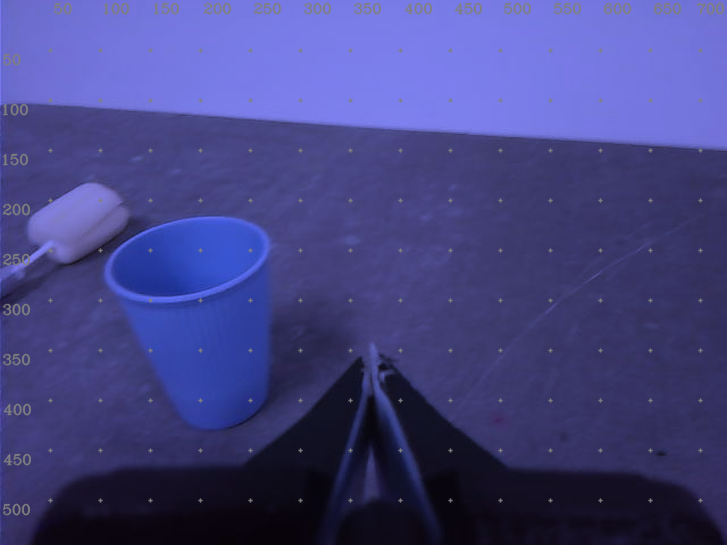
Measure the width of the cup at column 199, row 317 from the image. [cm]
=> 7.2 cm
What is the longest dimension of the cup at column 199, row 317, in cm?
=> 12.2 cm
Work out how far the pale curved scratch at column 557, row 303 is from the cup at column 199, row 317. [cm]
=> 27.5 cm
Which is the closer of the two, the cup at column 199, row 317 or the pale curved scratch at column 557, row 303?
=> the cup
